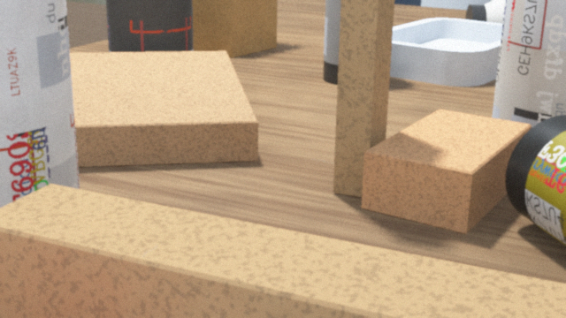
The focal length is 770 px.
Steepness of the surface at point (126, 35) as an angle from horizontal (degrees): 90
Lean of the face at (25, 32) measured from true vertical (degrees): 0
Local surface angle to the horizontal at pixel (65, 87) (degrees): 90
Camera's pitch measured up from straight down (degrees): 71
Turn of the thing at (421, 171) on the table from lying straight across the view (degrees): 57
